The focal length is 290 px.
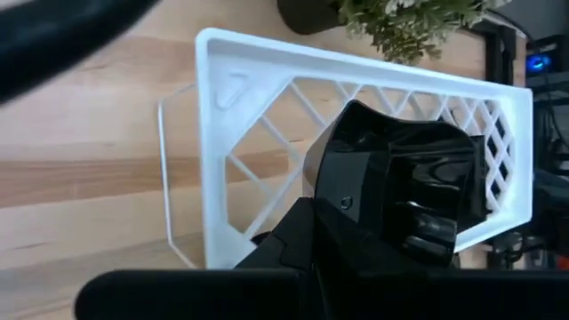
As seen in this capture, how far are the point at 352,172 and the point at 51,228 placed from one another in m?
0.22

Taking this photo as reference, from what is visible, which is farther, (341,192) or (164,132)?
(164,132)

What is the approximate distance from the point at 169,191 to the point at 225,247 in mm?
148

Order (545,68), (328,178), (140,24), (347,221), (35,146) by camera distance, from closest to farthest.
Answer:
1. (347,221)
2. (328,178)
3. (35,146)
4. (140,24)
5. (545,68)

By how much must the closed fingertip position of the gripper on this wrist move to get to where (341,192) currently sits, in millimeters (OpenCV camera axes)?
(14, -6, 15)

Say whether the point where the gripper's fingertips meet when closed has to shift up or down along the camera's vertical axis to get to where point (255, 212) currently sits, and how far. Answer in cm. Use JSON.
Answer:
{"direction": "down", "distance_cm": 3.2}

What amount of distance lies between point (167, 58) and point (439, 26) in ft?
0.73

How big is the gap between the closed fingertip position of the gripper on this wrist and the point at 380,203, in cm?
4.2

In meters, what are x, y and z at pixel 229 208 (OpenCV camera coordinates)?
(-0.056, 0.045, 0.285)

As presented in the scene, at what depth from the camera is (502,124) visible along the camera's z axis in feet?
0.94

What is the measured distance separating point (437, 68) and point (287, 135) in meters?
0.32

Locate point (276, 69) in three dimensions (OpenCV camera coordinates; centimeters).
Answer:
(-0.5, -4.7, 14.6)

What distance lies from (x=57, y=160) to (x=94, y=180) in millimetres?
28

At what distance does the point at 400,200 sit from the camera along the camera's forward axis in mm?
140

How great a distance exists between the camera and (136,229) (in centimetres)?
24.2

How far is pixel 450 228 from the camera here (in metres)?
0.13

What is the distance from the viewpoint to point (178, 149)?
258 millimetres

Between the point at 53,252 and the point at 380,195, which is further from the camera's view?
the point at 53,252

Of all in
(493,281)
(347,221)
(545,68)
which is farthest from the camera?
(545,68)

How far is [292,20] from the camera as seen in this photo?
30.8 cm

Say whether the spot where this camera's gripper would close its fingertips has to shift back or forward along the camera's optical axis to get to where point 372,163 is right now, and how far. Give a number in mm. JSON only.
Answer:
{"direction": "forward", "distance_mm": 24}

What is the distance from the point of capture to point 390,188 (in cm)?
14.1

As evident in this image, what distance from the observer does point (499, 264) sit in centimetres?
57.0

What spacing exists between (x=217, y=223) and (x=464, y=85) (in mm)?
222

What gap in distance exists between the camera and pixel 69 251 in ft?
0.71

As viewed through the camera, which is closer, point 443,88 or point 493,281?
point 493,281

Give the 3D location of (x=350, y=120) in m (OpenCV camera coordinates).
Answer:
(0.029, -0.019, 0.128)
